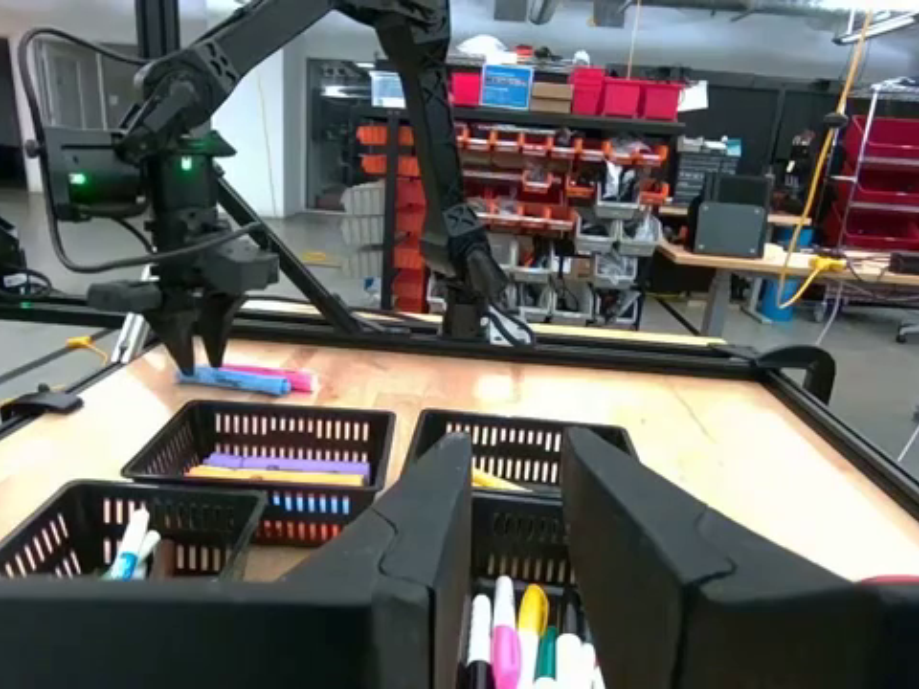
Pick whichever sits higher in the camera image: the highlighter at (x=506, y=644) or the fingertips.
The fingertips
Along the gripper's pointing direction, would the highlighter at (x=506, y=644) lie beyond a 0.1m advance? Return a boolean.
True
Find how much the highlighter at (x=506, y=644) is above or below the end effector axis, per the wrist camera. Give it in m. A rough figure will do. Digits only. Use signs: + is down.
0.18
